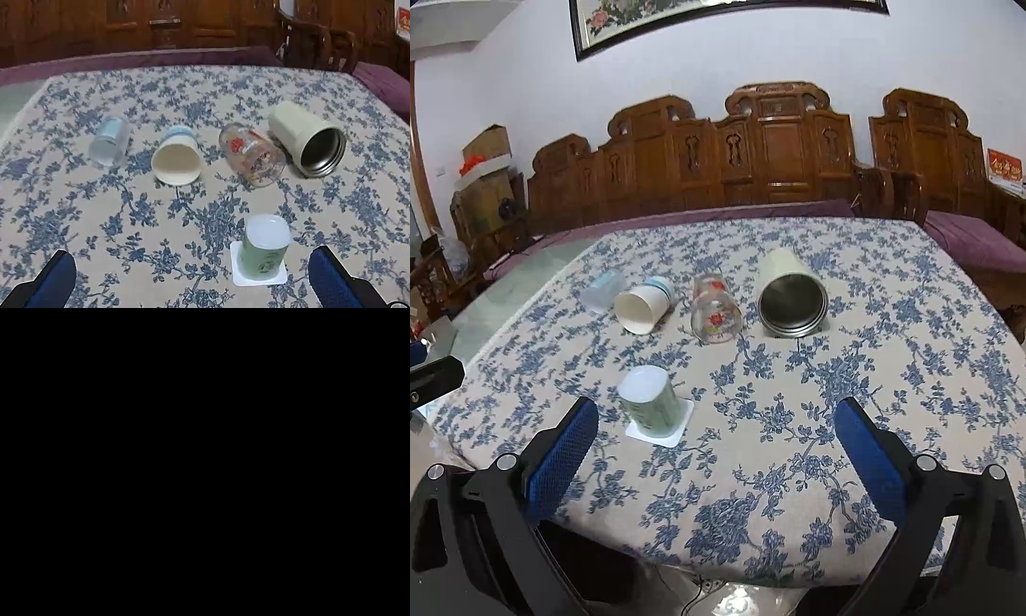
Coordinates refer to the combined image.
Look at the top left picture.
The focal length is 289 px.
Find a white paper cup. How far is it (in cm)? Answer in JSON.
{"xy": [175, 160], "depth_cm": 40.8}
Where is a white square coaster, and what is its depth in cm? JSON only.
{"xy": [280, 275], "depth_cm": 30.5}
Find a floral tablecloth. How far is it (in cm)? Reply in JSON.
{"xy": [147, 301], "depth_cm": 28.1}
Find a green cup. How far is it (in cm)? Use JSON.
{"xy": [265, 242], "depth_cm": 27.3}
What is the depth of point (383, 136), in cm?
55.3
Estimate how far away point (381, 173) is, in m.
0.450
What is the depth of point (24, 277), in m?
0.291
